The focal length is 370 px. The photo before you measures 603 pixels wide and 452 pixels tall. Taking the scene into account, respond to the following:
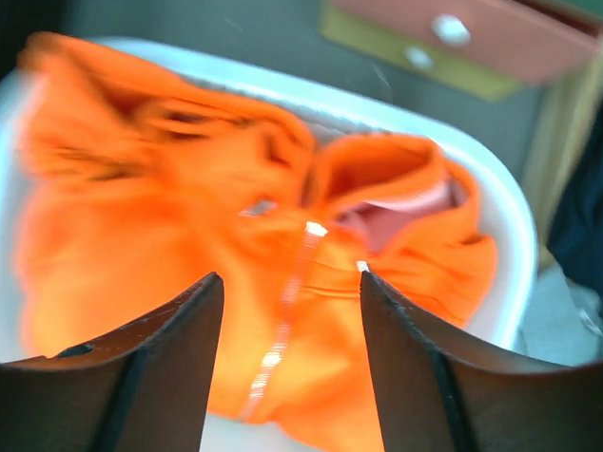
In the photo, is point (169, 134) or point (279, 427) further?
point (279, 427)

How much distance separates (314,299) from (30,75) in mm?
223

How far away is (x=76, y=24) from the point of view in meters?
0.35

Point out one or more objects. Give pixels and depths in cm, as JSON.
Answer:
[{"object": "jacket", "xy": [187, 235], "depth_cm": 27.3}]

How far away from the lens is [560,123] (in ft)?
1.15

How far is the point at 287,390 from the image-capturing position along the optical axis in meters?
0.28

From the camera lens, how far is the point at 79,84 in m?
0.20

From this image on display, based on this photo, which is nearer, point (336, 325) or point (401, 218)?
point (401, 218)

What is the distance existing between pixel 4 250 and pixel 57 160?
0.224 ft

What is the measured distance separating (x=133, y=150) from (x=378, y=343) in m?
0.19

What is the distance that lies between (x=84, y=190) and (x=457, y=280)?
10.02 inches

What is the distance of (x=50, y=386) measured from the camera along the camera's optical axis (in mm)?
45

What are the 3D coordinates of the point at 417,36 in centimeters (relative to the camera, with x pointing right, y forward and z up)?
(9.1, 29.1, 14.9)

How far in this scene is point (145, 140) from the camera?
22.5 cm

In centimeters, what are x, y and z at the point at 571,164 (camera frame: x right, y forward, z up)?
(24.3, 33.3, 5.5)

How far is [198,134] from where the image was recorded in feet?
0.75

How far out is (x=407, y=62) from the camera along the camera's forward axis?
1.168 feet

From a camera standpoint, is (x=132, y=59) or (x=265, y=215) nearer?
(x=132, y=59)
